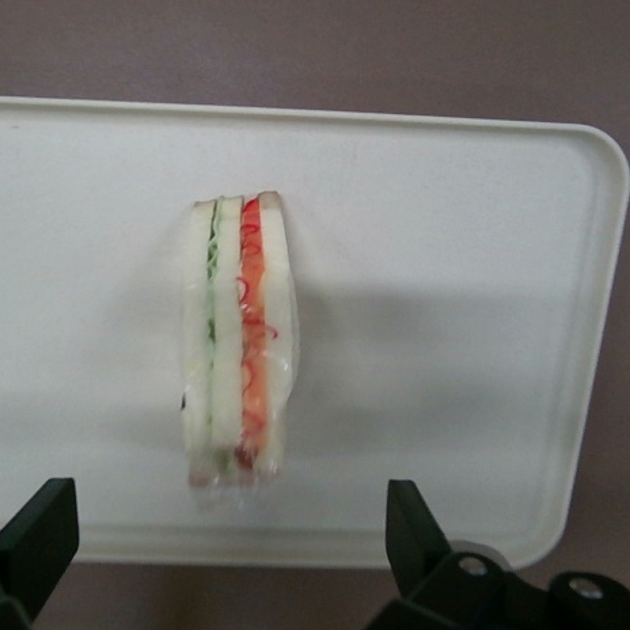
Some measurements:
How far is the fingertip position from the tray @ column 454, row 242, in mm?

191mm

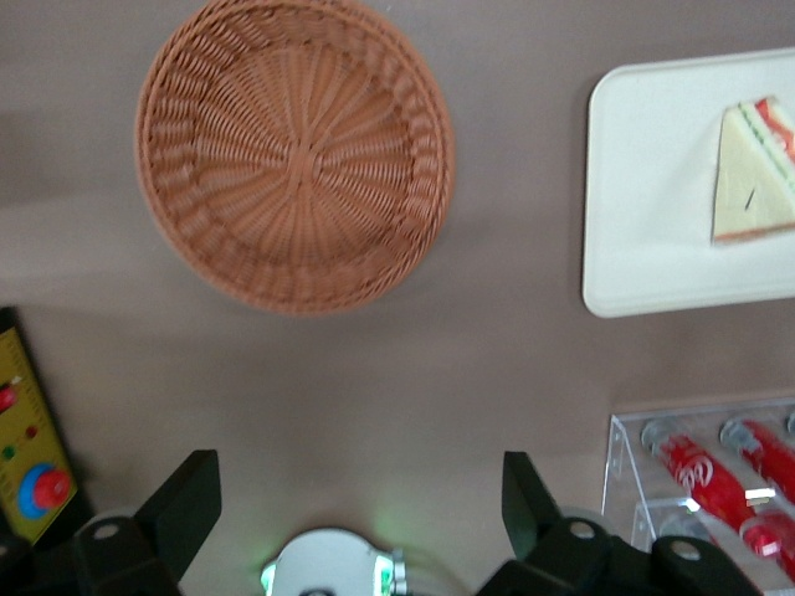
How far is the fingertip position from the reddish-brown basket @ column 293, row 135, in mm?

390mm

